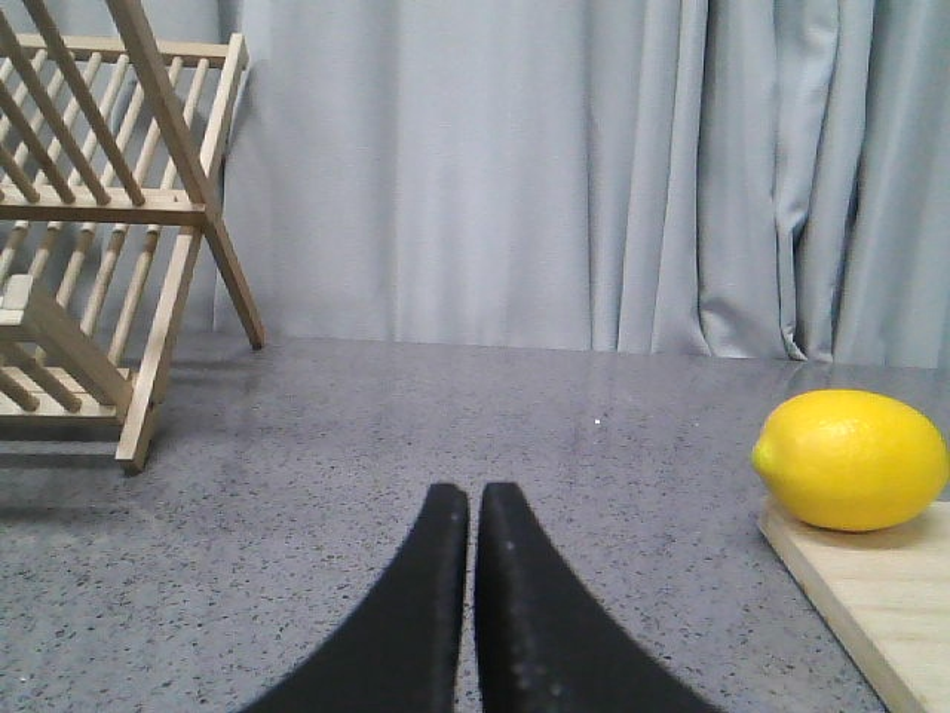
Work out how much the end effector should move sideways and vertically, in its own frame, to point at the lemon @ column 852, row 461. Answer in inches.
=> Right 6.5 in / down 3.7 in.
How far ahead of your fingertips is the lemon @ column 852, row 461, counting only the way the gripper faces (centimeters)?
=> 17.6 cm.
